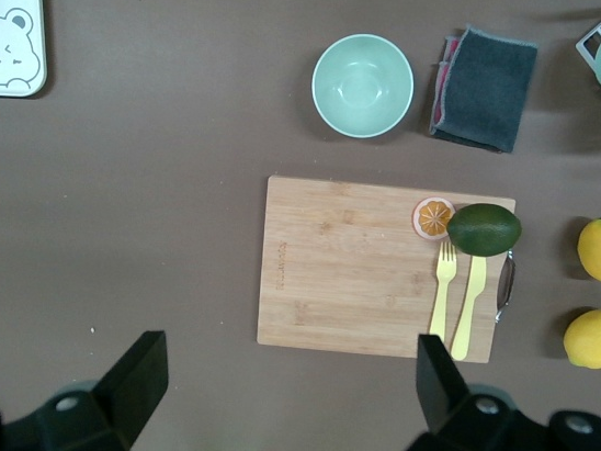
The camera depth at the white plate located at column 8, row 47 is 54.9cm.
From the lens, the grey cloth is about 53.4cm away.
Width-wise, the grey cloth comes in at 10.6cm.
The camera sees the cutting board located at column 349, row 285 at a depth of 58.0cm.
